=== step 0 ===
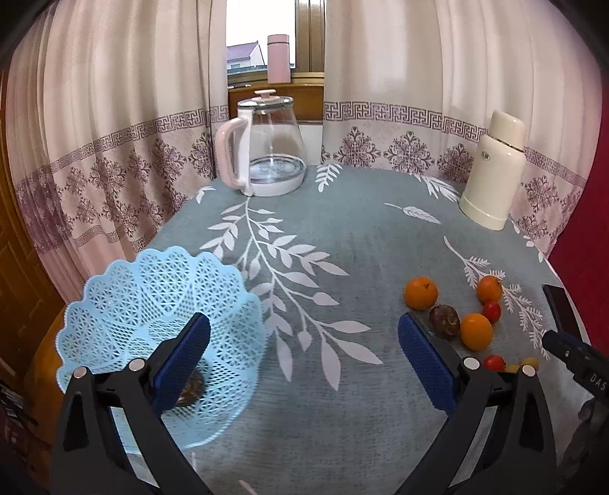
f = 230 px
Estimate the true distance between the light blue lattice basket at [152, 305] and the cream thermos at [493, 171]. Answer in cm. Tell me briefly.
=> Around 59.4 centimetres, point to point.
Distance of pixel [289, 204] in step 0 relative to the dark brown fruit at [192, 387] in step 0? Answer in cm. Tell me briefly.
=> Estimated: 33.8 centimetres.
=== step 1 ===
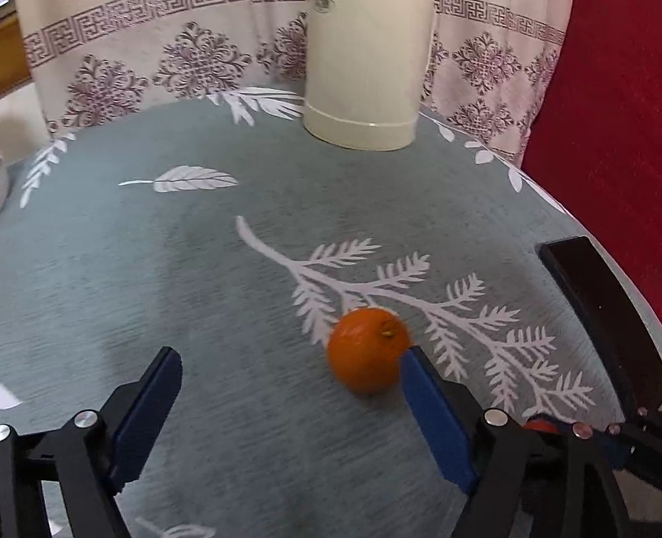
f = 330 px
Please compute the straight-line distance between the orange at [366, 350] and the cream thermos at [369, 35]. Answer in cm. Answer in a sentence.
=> It comes to 25.1 centimetres.
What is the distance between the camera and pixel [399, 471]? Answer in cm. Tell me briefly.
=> Depth: 12.8 centimetres.
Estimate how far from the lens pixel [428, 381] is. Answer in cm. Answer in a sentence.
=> It's about 9.8 centimetres away.
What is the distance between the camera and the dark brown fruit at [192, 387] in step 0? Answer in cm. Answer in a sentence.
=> Its depth is about 15.5 centimetres.
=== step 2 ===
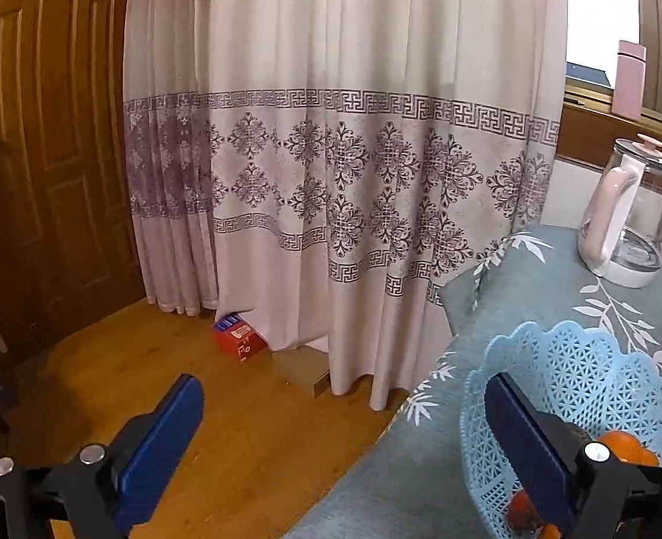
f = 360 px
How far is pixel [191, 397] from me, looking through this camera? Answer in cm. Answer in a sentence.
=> Pixel [191, 397] sits about 10.0 centimetres away.
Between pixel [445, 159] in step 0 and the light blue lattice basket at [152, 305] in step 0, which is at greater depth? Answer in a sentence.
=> The more distant is pixel [445, 159] in step 0.
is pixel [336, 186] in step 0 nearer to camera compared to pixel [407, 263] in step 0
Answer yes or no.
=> No
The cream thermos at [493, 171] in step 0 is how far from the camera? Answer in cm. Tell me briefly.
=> 32.4 centimetres.
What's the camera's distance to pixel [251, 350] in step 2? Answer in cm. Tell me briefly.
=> Somewhere near 128.5 centimetres.
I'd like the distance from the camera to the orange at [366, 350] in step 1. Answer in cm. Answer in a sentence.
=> It's about 13.7 centimetres away.
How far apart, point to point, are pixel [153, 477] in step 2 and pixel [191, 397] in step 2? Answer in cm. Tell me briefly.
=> About 3.0 centimetres apart.
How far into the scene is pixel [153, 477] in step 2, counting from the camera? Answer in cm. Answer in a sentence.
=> It's roughly 7.3 centimetres from the lens.
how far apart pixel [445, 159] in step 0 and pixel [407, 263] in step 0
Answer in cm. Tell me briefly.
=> Estimated: 47.2 centimetres.
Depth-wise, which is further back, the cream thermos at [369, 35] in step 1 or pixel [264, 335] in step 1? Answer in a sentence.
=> That's the cream thermos at [369, 35] in step 1.
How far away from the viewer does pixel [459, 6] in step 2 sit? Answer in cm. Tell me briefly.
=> 51.7 centimetres.
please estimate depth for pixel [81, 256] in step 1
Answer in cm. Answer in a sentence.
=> The camera is 19.1 centimetres from pixel [81, 256] in step 1.
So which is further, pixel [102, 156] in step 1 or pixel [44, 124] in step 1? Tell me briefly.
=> Farther: pixel [44, 124] in step 1
